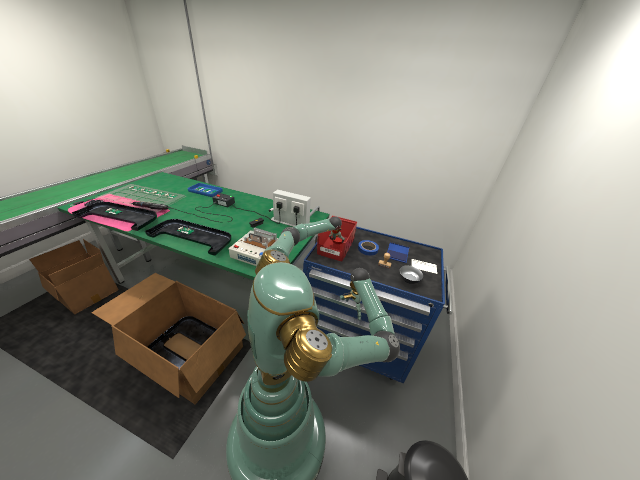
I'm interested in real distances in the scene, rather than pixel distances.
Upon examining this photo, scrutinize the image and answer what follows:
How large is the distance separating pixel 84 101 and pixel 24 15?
0.58 m

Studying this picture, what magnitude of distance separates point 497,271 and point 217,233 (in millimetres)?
1684

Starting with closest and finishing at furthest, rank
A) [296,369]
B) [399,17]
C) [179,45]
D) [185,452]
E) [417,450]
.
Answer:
1. [296,369]
2. [417,450]
3. [185,452]
4. [399,17]
5. [179,45]

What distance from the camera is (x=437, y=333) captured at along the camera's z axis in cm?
194.3

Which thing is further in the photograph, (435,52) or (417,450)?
(435,52)

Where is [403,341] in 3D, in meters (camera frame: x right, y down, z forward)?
(0.419, 0.509, 1.255)

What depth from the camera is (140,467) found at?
1193 mm

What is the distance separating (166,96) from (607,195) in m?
3.46

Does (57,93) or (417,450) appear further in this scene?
(57,93)

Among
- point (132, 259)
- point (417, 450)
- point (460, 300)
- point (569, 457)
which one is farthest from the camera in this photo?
point (132, 259)

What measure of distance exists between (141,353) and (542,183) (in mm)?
2244

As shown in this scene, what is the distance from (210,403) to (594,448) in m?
1.60

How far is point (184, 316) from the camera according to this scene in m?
1.86

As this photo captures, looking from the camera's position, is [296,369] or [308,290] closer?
[296,369]

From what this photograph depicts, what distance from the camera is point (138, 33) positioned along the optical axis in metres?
2.42

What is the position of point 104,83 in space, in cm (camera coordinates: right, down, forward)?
(-201.2, -146.1, 233.4)

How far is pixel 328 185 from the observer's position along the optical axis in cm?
249.1

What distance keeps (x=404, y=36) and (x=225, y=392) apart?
258.0 centimetres

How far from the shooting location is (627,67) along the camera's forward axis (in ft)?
2.98

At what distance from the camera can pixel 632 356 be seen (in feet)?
2.03

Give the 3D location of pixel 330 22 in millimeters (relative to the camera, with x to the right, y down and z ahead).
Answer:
(77, -1587, 1824)

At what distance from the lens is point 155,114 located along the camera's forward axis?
284.0 cm

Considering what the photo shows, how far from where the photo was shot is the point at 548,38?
1480 mm
